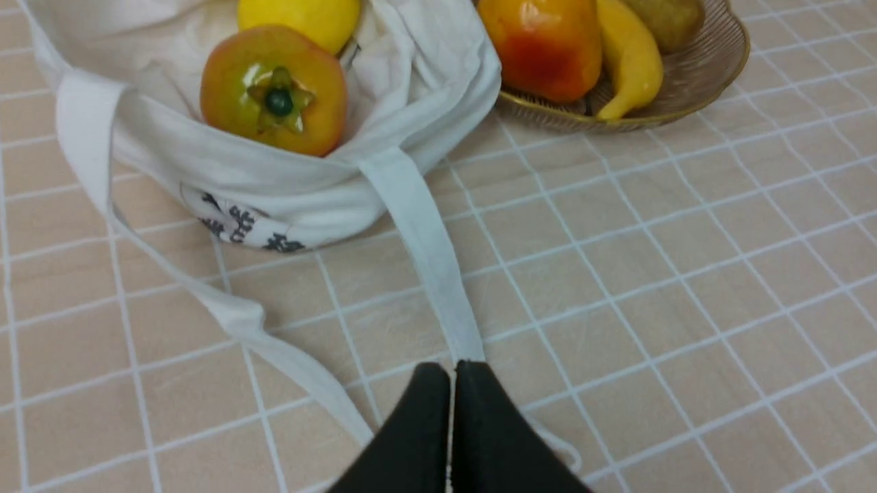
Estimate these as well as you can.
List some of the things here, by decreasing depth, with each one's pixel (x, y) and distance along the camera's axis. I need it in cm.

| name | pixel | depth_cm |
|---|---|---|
| woven basket | [695, 76] | 43.8 |
| yellow banana | [632, 60] | 41.2 |
| orange red fruit | [551, 50] | 37.3 |
| white cloth bag | [124, 75] | 35.7 |

